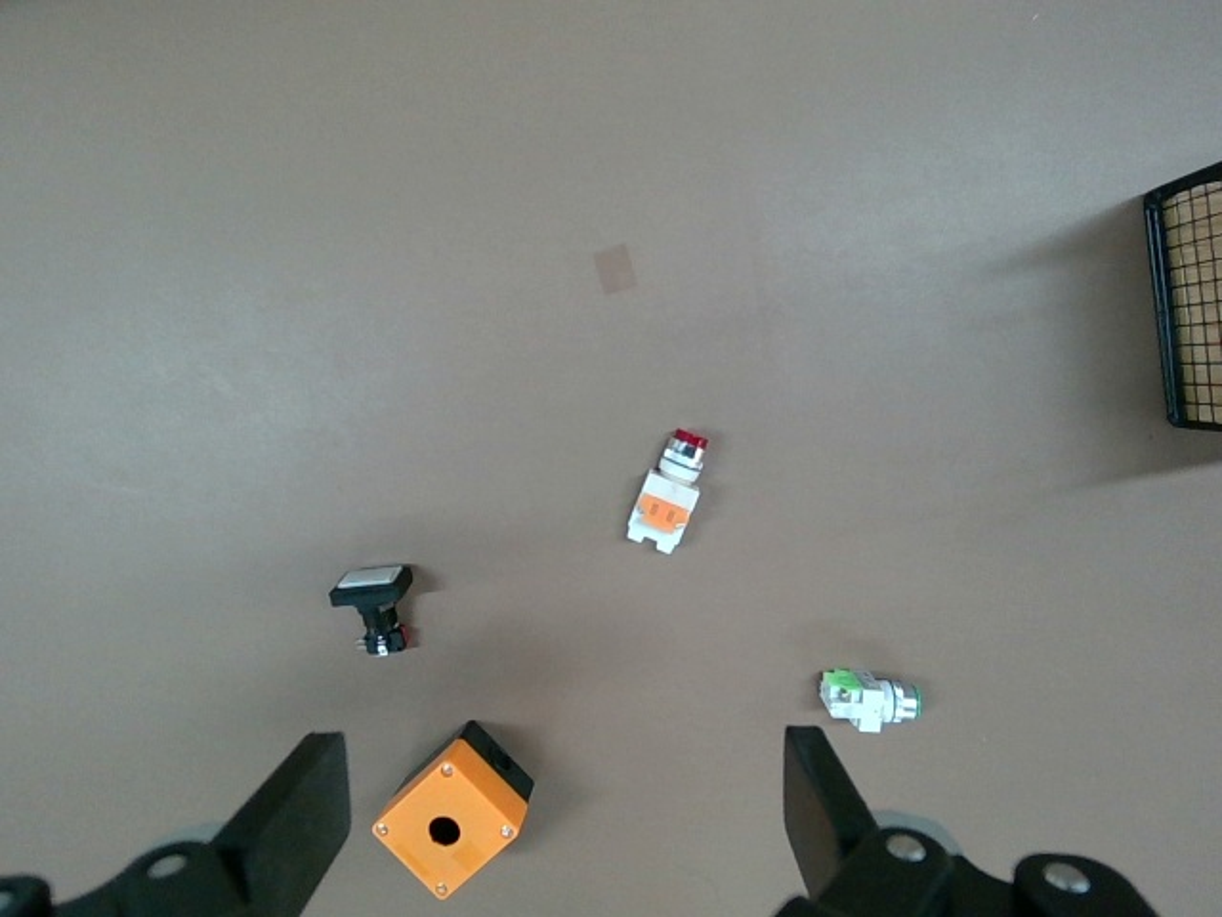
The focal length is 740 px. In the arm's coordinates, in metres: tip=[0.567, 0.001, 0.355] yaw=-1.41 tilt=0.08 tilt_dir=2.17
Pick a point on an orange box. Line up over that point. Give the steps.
Orange box: pixel (455, 812)
Going straight down, the gripper lands at: (639, 497)
Offset right in the picture ≈ -0.125 m
Offset up in the picture ≈ -0.205 m
Picture right, in the arm's axes = (cos(yaw), sin(yaw)) = (cos(-1.41), sin(-1.41)) = (0.160, -0.987)
Picture up, in the arm's axes = (-sin(yaw), cos(yaw)) = (0.987, 0.160)
Move = offset right * picture right + offset up * picture up = -0.125 * (0.160, -0.987) + (-0.205) * (0.987, 0.160) = (-0.222, 0.091) m
New position = tip + move = (0.567, 0.001) + (-0.222, 0.091) = (0.345, 0.092) m
Length of the move = sqrt((-0.222)^2 + 0.091^2) = 0.240 m
Lined up to begin with (within 0.02 m)? 0.240 >= 0.02, so no
